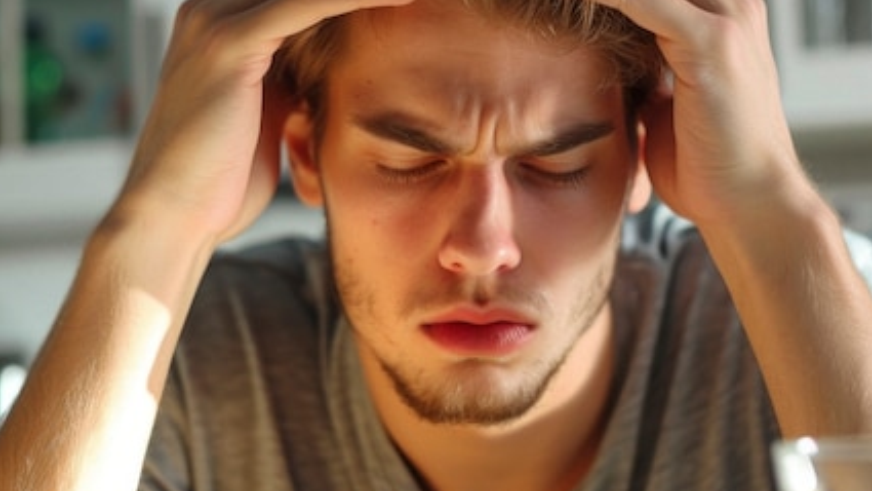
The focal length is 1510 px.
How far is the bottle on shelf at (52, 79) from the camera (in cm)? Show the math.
Endpoints: (38, 16), (37, 141)
Actual size ≈ 20.3 cm
Apparent size = √((38 - 37)² + (141 - 16)²) = 125 px
Distance from the camera = focal length · actual size / apparent size = 1510 · 20.3 / 125 = 245.2 cm
